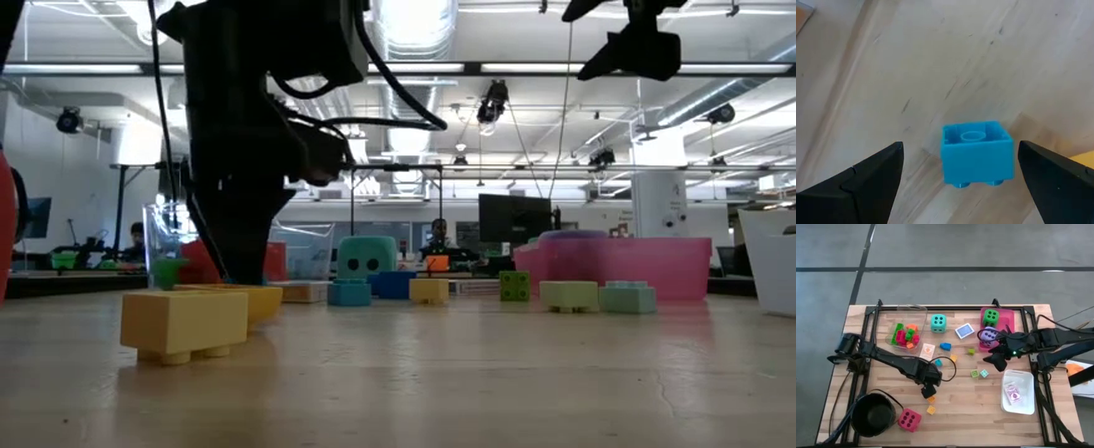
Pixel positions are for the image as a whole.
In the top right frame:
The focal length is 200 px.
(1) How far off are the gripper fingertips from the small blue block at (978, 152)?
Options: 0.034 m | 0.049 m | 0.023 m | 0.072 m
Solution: 0.023 m
